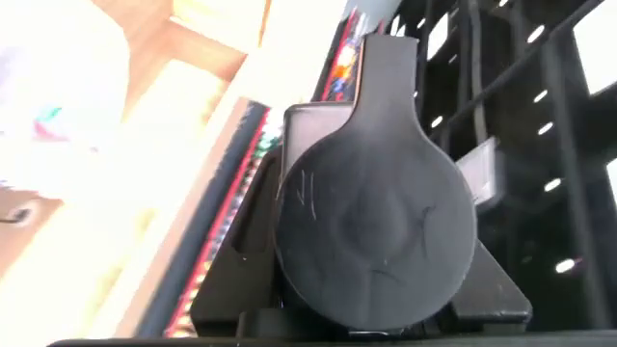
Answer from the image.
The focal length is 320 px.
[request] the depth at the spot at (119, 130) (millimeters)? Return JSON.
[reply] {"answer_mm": 695}
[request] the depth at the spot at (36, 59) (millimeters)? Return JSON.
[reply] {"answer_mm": 422}
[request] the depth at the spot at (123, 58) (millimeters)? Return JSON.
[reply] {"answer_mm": 528}
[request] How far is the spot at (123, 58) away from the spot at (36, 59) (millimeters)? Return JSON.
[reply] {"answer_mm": 127}
